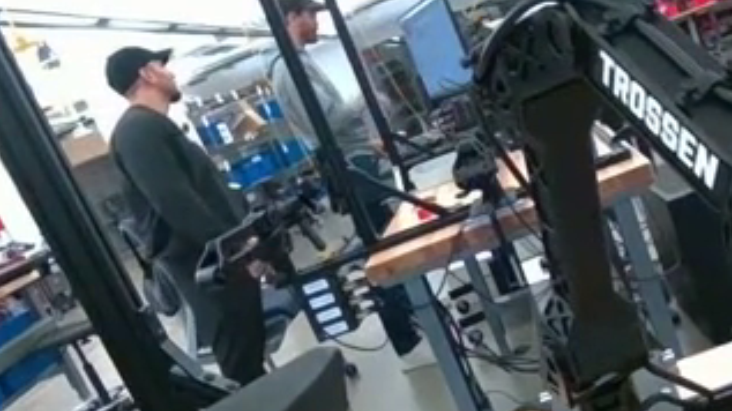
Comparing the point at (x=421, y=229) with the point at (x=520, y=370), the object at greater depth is the point at (x=520, y=370).
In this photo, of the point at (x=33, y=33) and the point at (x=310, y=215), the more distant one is the point at (x=33, y=33).
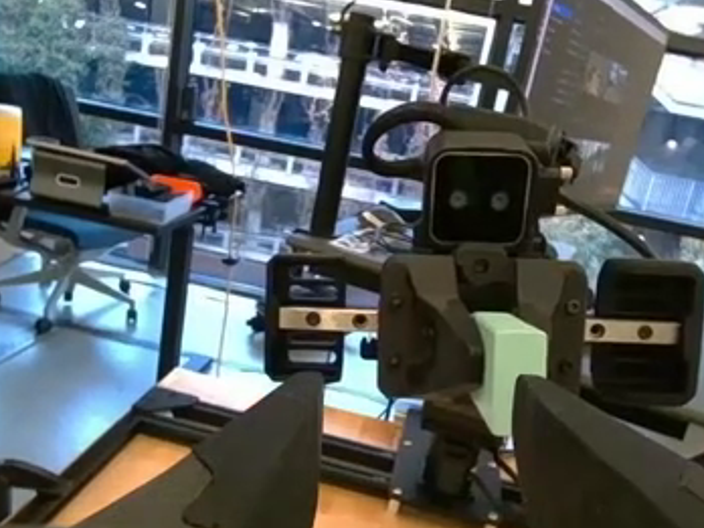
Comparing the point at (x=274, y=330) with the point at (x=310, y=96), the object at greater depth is the point at (x=310, y=96).
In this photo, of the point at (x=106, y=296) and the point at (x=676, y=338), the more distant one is the point at (x=106, y=296).
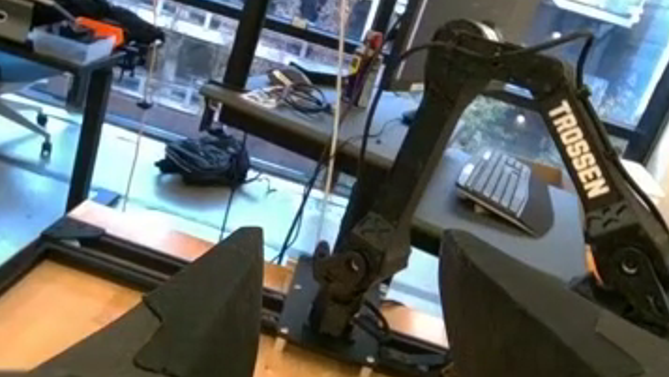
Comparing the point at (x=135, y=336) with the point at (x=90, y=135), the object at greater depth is the point at (x=90, y=135).
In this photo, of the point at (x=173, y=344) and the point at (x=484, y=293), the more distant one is the point at (x=484, y=293).
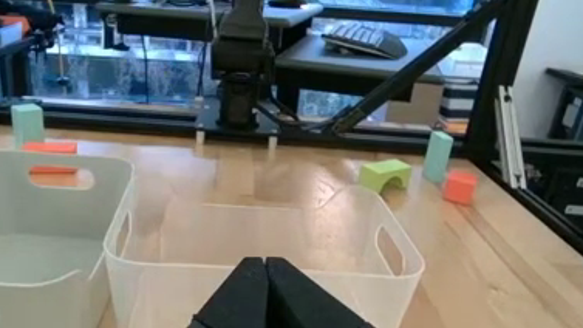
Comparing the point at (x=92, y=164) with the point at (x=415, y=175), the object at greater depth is the point at (x=415, y=175).
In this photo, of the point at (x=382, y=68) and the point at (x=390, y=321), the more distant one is the point at (x=382, y=68).
